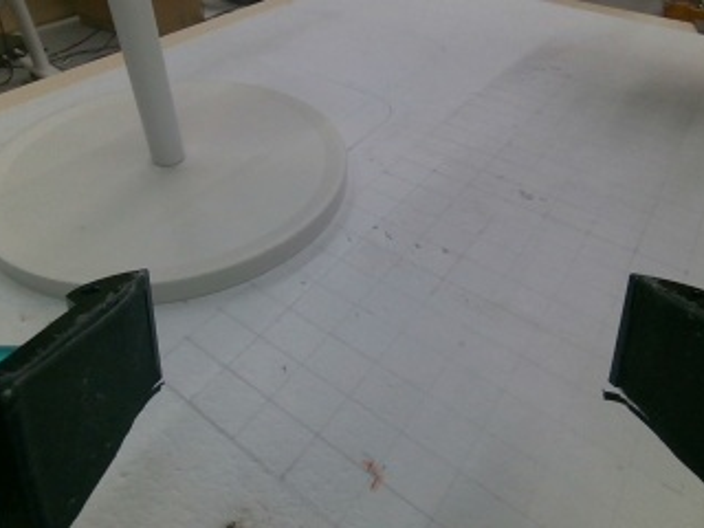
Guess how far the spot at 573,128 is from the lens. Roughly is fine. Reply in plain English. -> Its depth is about 36 centimetres.
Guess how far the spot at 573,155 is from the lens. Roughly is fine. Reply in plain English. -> Its depth is about 33 centimetres.
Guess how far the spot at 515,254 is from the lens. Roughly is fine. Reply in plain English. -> Its depth is about 25 centimetres.
